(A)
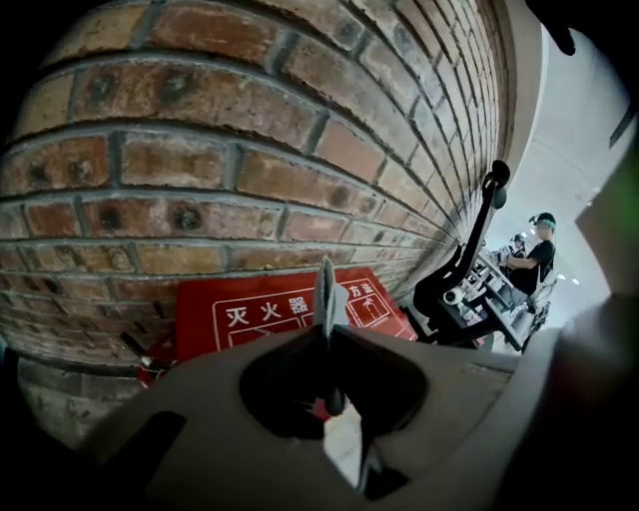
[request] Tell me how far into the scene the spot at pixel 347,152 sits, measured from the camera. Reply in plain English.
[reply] Estimated at 16.6 cm.
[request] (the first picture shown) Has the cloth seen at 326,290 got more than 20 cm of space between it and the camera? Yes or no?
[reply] no
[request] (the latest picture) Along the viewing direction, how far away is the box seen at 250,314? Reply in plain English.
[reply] It's 15.5 cm away.
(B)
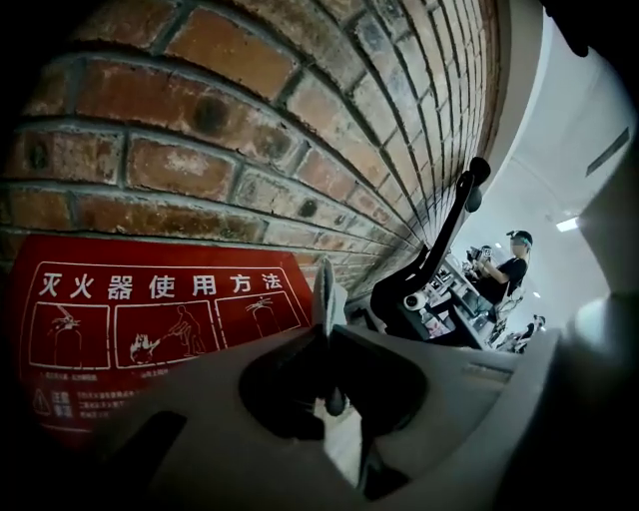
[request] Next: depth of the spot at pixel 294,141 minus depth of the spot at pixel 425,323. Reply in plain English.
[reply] Depth difference is -45.2 cm.
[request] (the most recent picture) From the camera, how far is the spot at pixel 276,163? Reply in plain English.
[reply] 15.8 cm, roughly.
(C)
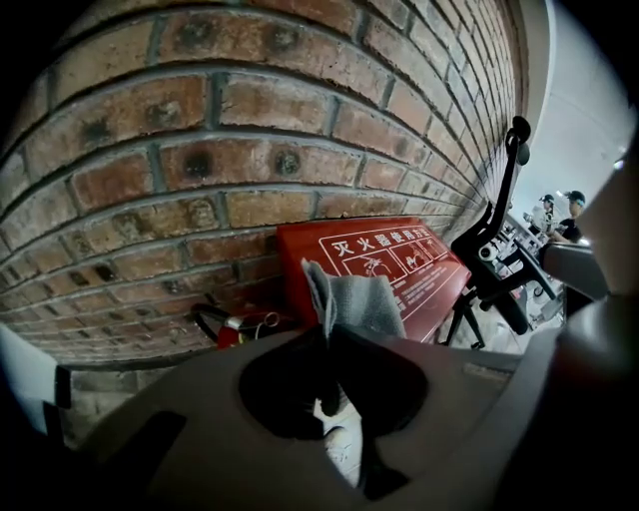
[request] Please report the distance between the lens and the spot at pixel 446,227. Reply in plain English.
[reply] It's 69.6 cm away.
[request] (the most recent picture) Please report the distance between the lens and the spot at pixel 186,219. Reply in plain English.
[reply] It's 13.5 cm away.
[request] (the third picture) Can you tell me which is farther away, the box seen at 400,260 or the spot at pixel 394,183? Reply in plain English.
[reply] Farther: the spot at pixel 394,183
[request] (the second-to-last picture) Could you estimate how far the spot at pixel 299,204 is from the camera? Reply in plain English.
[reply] Its depth is about 22.2 cm.
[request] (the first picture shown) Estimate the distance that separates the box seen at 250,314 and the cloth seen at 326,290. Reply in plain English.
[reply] ~10.9 cm
